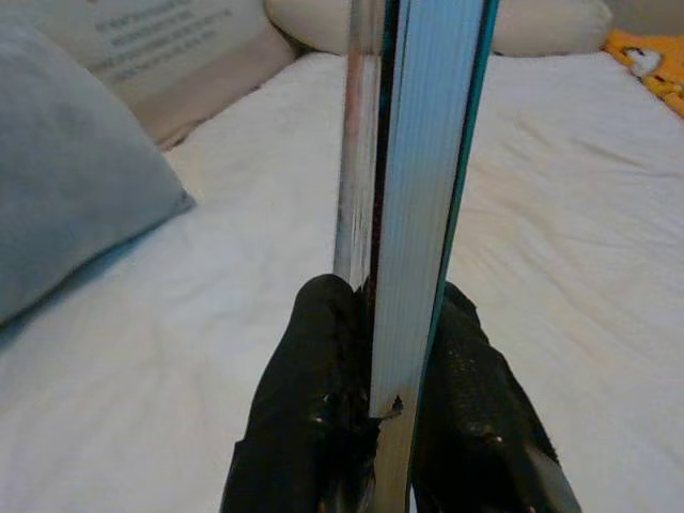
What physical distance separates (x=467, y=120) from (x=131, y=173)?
0.42m

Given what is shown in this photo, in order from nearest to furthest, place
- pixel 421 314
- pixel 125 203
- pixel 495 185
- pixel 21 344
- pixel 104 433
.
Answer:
pixel 421 314 < pixel 104 433 < pixel 21 344 < pixel 125 203 < pixel 495 185

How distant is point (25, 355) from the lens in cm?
33.0

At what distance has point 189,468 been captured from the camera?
25.6 centimetres

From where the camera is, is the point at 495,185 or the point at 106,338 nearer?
the point at 106,338

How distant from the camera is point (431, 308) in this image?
6.2 cm

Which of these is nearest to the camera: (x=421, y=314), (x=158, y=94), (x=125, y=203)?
(x=421, y=314)

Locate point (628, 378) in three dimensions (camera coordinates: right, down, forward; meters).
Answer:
(0.193, 0.085, 0.287)

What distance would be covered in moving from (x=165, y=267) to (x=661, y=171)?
55.5 centimetres

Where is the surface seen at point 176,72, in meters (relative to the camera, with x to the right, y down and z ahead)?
(-0.258, -0.284, 0.685)

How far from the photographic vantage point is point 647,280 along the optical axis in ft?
1.18

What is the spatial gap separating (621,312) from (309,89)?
0.64 meters

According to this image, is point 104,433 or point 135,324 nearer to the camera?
point 104,433

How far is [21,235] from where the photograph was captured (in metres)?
0.33

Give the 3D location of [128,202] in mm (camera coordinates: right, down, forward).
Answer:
(-202, -47, 414)

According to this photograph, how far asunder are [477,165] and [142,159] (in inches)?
15.07

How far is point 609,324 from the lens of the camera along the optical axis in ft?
1.07

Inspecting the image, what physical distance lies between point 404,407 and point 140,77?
0.69 m

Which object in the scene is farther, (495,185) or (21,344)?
(495,185)

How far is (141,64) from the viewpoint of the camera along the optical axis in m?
0.62

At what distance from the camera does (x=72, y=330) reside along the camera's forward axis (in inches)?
13.68

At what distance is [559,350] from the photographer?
12.18 inches
